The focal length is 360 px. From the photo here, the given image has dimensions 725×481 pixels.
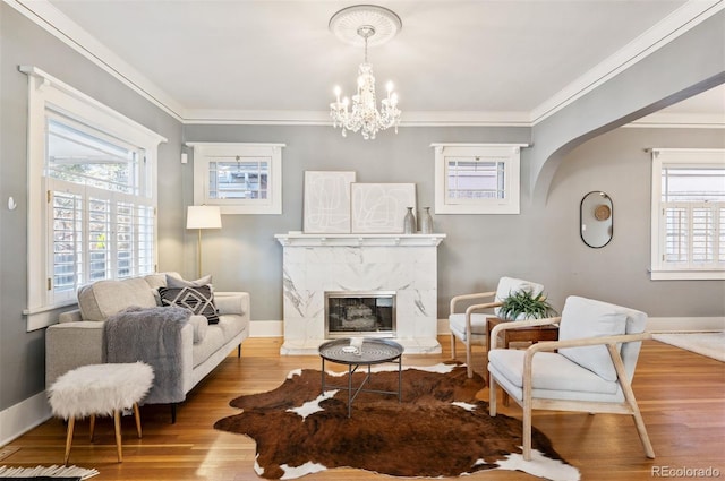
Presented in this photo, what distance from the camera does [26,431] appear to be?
238 centimetres

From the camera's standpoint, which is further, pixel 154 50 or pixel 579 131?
pixel 579 131

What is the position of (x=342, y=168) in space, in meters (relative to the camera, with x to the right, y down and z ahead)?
(-0.26, -0.94, 4.72)

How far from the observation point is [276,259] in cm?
470

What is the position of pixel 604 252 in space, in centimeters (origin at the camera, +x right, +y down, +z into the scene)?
(322, 17, 483)

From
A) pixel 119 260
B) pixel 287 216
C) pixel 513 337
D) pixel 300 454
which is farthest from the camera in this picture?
pixel 287 216

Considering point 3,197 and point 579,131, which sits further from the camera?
point 579,131

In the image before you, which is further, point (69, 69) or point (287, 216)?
point (287, 216)

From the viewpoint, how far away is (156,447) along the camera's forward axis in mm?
2230

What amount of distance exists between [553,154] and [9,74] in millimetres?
4905

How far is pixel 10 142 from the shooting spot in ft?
7.50

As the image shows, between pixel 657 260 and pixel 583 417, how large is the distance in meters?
3.38

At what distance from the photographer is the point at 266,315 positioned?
471 centimetres

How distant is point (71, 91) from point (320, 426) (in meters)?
3.06

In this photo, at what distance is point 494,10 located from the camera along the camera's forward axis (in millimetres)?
2549

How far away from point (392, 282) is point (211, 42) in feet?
9.96

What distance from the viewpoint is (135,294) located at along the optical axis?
297 cm

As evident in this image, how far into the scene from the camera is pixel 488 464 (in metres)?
2.02

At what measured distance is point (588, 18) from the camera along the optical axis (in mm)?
2646

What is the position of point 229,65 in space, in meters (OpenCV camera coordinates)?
(-1.23, -1.63, 3.36)

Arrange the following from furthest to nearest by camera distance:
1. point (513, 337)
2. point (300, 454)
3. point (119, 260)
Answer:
point (119, 260) > point (513, 337) > point (300, 454)

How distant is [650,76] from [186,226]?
4.90 m

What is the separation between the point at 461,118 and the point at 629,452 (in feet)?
12.6
